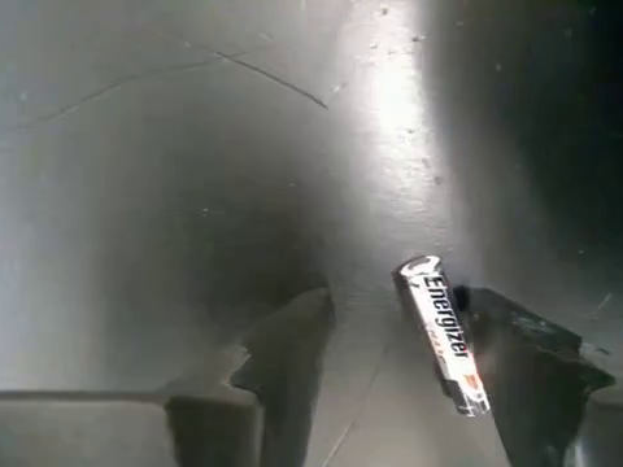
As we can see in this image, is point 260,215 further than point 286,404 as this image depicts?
Yes

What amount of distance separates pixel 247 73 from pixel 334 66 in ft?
0.069

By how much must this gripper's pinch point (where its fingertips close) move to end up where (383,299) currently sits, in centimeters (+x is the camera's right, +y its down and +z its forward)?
(-0.2, -0.1, 0.5)

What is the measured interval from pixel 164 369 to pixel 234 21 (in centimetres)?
8.8

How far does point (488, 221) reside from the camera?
110mm

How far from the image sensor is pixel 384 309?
112 millimetres

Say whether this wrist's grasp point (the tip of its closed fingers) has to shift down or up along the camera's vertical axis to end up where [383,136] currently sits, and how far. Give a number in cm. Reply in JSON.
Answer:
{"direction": "up", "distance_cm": 4.4}

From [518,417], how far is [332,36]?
93 millimetres

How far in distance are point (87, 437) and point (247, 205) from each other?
75mm

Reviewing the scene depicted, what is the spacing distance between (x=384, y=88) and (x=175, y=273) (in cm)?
7.0

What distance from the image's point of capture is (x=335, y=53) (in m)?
0.103

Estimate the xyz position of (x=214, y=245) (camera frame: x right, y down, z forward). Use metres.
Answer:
(-0.024, 0.003, 0.108)

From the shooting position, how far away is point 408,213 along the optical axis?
10.9 centimetres

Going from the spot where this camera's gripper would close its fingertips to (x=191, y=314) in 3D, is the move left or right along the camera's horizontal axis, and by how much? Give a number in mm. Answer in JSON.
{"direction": "left", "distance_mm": 52}

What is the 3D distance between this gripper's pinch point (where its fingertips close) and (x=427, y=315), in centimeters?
1.0

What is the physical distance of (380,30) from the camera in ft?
0.336

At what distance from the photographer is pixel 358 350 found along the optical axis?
0.113 meters

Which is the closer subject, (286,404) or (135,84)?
(286,404)

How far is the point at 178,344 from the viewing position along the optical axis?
0.111 metres

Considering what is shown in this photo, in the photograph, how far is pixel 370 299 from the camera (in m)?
0.112

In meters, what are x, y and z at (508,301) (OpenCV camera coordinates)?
(0.044, 0.015, 0.090)

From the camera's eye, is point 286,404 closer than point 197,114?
Yes

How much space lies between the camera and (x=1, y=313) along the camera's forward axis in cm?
10.8

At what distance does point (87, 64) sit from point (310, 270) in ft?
0.233

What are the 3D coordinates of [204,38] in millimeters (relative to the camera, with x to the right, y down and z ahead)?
(-25, -46, 102)
